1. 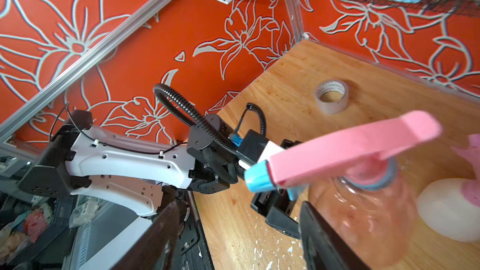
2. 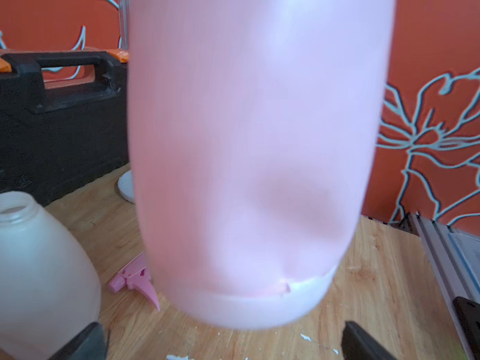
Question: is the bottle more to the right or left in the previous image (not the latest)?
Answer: Right.

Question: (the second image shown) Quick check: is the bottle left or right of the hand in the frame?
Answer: Left.

